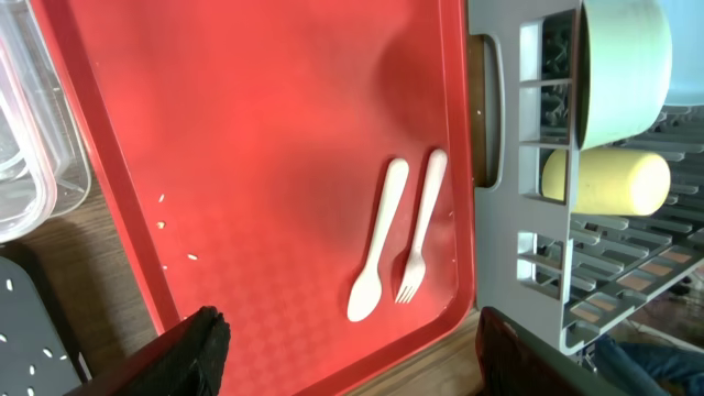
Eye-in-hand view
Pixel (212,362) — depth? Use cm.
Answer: 9.0 centimeters
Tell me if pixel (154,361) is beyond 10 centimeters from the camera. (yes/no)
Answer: no
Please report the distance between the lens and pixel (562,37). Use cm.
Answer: 27.4 centimeters
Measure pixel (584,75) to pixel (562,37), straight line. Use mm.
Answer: 40 millimeters
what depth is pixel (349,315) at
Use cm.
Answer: 33.3 centimeters
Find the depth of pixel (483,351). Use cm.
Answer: 9.4 centimeters
